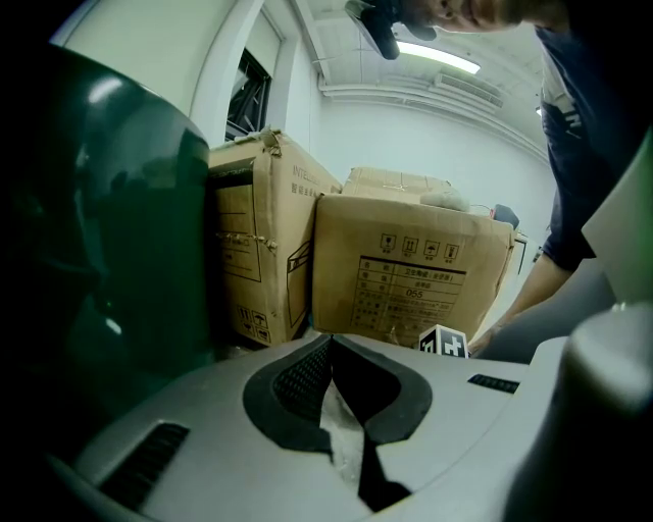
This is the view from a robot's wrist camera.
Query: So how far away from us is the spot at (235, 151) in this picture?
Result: 217 millimetres
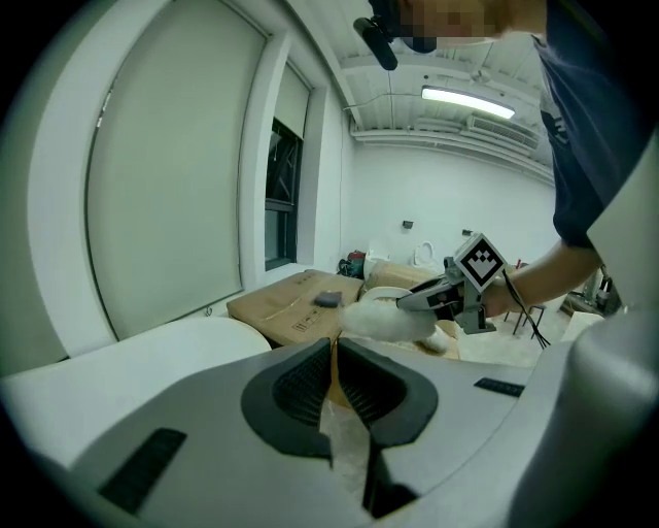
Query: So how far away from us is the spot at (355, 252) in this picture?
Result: 2795 millimetres
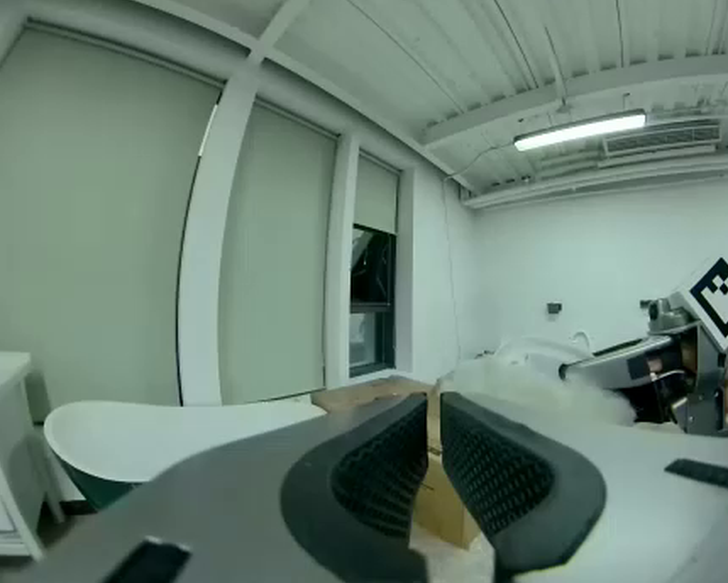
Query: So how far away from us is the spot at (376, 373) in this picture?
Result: 2366 millimetres
